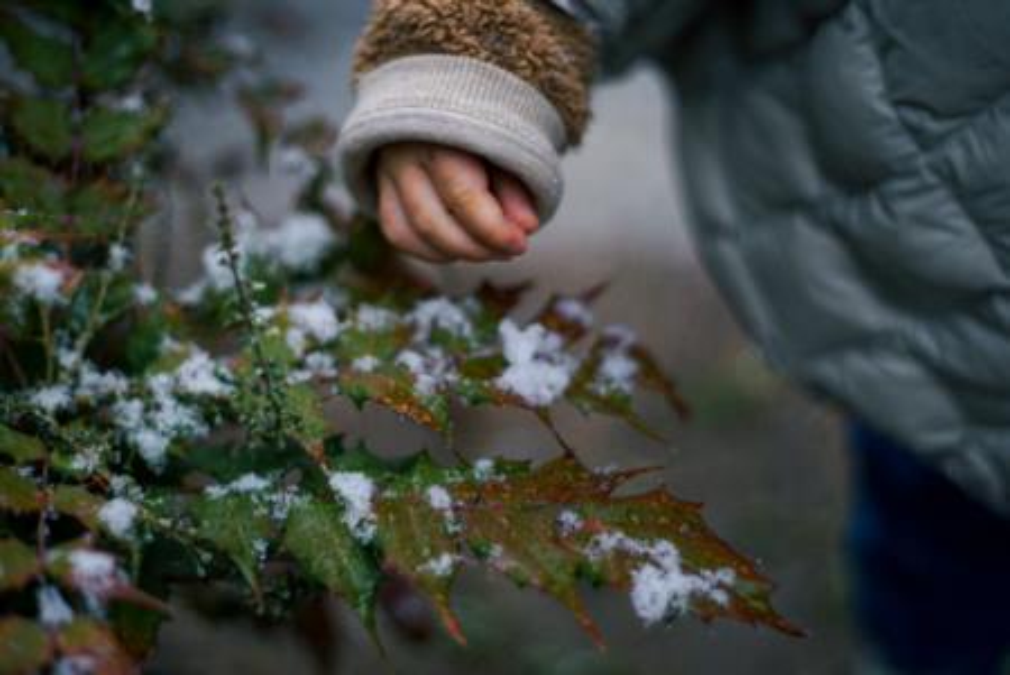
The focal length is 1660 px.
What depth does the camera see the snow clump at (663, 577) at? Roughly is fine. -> About 55cm.
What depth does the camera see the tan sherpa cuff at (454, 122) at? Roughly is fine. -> About 63cm.
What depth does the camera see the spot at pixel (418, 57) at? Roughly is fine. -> About 65cm.
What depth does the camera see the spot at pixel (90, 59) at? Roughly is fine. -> About 69cm.
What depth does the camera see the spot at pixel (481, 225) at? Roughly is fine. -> About 64cm.
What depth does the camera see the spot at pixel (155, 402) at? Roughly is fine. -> About 61cm.
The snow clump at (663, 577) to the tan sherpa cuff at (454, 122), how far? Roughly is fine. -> Close to 19cm.
